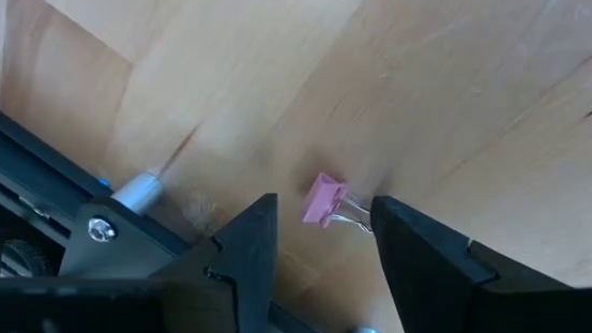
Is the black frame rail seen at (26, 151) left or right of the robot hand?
left
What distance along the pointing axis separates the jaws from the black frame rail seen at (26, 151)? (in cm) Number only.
2.1
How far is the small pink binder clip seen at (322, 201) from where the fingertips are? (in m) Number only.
0.007
